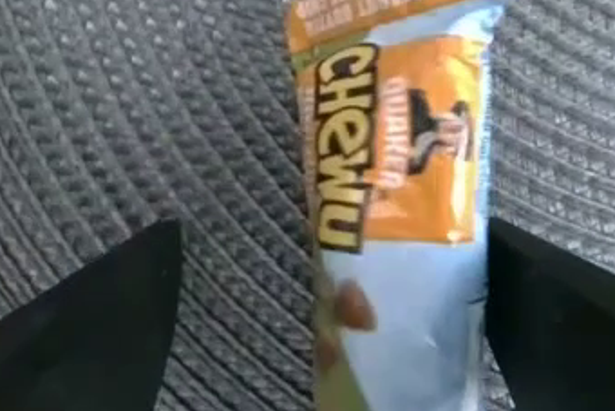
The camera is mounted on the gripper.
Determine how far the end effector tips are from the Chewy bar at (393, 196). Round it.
Approx. 3 cm.

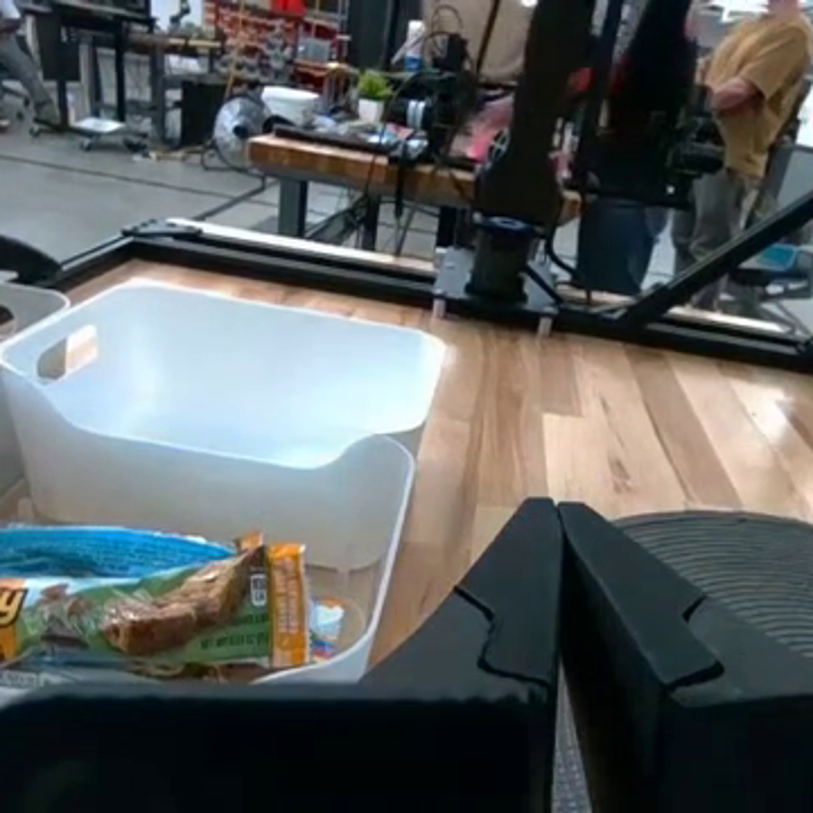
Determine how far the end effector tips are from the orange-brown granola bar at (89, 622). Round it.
Approx. 19 cm.

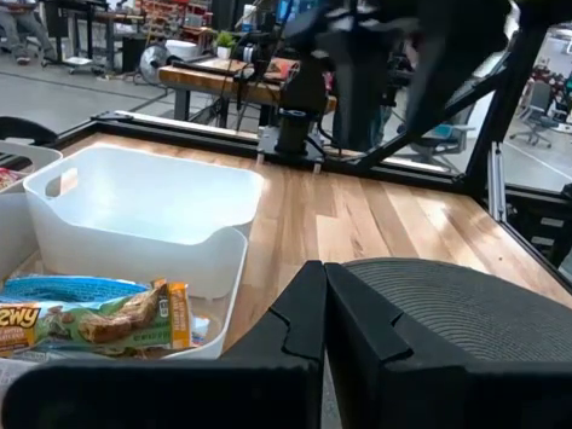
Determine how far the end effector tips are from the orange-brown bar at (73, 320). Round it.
Approx. 19 cm.

